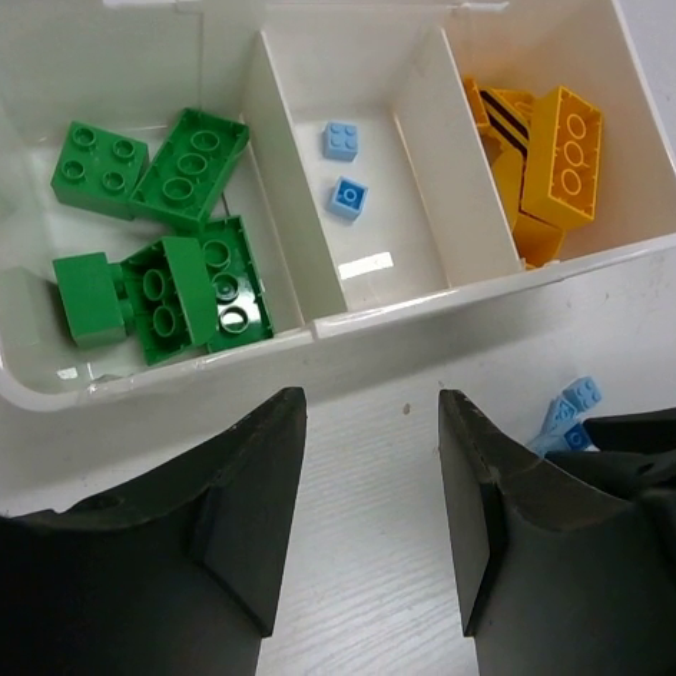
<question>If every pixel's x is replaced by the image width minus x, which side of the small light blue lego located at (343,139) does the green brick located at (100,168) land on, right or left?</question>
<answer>right</answer>
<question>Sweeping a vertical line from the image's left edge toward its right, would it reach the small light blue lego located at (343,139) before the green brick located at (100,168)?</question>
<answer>no</answer>
